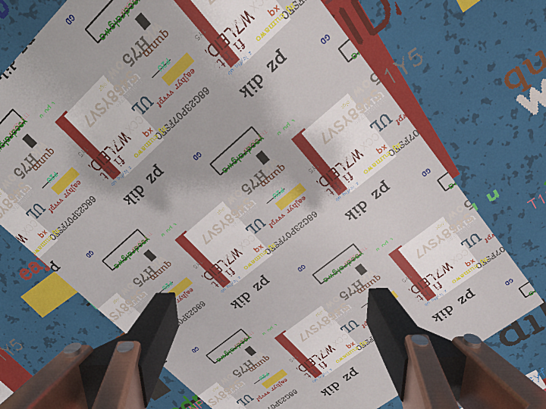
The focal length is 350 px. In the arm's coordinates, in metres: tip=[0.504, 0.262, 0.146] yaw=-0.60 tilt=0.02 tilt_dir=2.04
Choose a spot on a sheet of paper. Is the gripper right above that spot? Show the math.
Sheet of paper: pixel (242, 195)
Spot straight below the gripper: (273, 239)
Offset right in the image ≈ -0.017 m
Offset up in the image ≈ 0.026 m
Image right, in the arm's axes = (cos(yaw), sin(yaw)) = (cos(-0.60), sin(-0.60)) = (0.825, -0.565)
Image up, in the arm's axes = (-sin(yaw), cos(yaw)) = (0.565, 0.825)
Move = offset right × image right + offset up × image up = -0.017 × (0.825, -0.565) + 0.026 × (0.565, 0.825) = (0.001, 0.031) m
New position = tip + move = (0.504, 0.262) + (0.001, 0.031) = (0.505, 0.293) m
Distance to move = √(0.001² + 0.031²) = 0.031 m
Lined up (within 0.02 m)? 0.031 ≥ 0.02, so no
